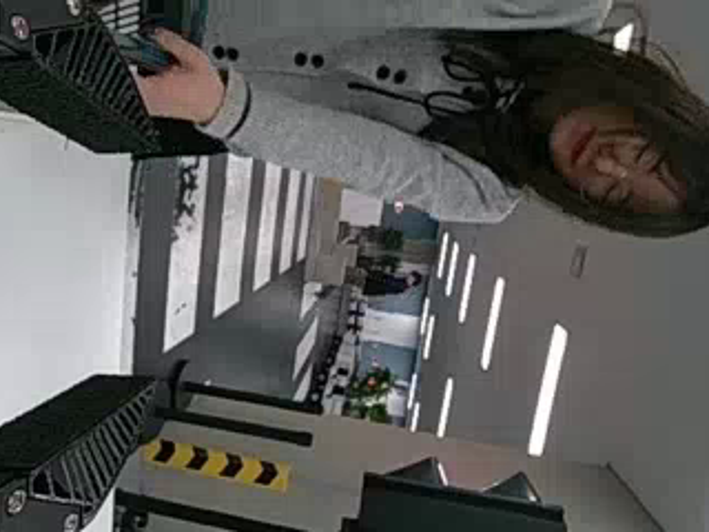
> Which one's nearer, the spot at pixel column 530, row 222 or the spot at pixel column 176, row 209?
spot at pixel column 176, row 209
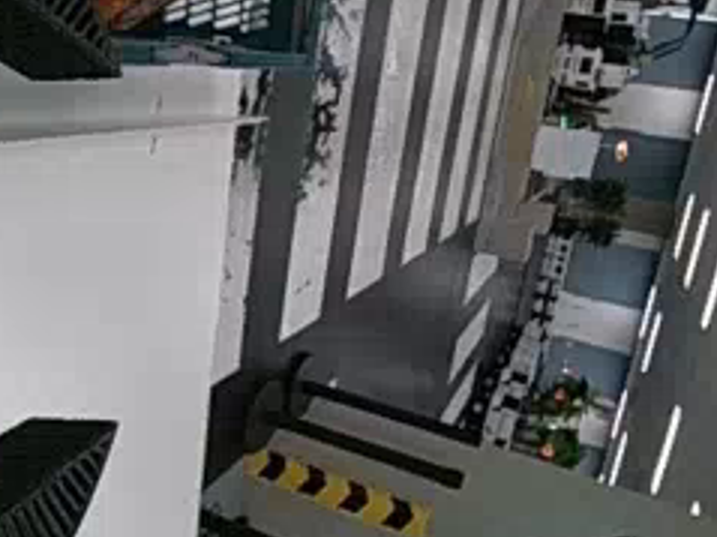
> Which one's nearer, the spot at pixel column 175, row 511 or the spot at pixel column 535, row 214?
spot at pixel column 175, row 511
